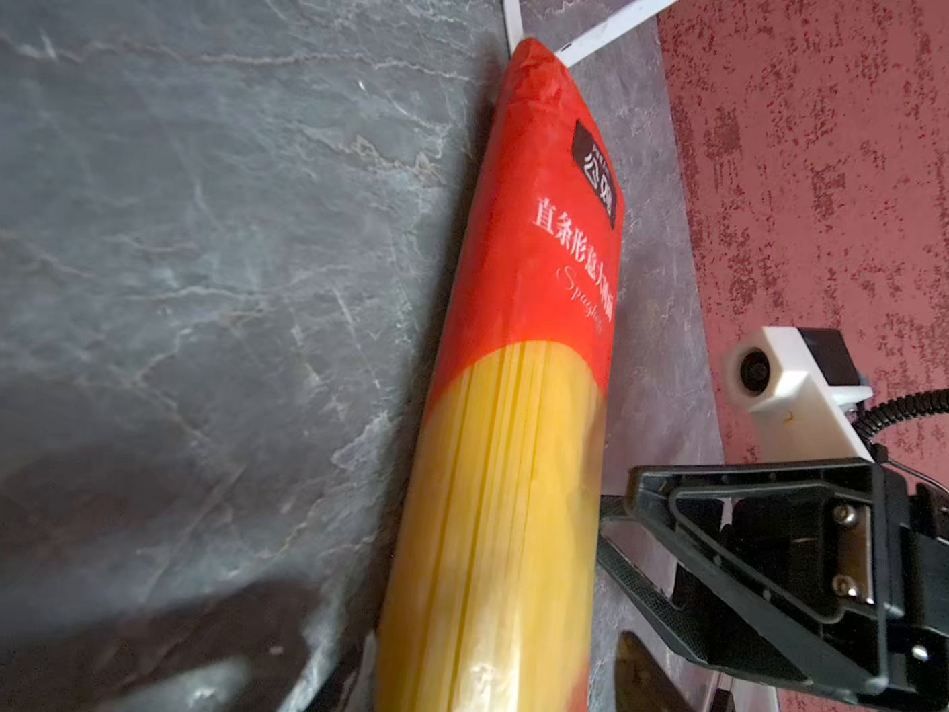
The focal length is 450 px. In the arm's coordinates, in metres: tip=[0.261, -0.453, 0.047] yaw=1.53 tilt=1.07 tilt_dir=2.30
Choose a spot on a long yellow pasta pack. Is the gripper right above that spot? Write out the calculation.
Long yellow pasta pack: pixel (484, 623)
Going straight down, the gripper lands at: (466, 656)
Offset right in the picture ≈ 0.006 m
Offset up in the picture ≈ 0.006 m
Picture right, in the arm's axes = (cos(yaw), sin(yaw)) = (cos(1.53), sin(1.53)) = (0.041, 0.999)
Picture up, in the arm's axes = (-sin(yaw), cos(yaw)) = (-0.999, 0.041)
Move = offset right × picture right + offset up × picture up = 0.006 × (0.041, 0.999) + 0.006 × (-0.999, 0.041) = (-0.006, 0.006) m
New position = tip + move = (0.261, -0.453) + (-0.006, 0.006) = (0.255, -0.447) m
Distance to move = √((-0.006)² + 0.006²) = 0.008 m
Lined up (within 0.02 m)? 0.008 < 0.02, so yes
